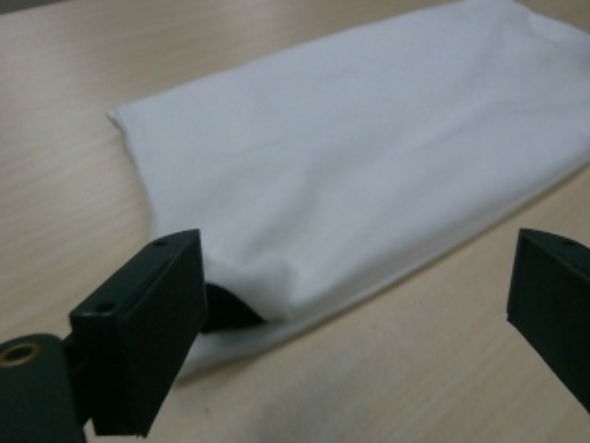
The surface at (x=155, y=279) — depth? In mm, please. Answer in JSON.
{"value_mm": 78}

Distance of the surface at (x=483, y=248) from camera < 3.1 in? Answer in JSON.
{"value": false}

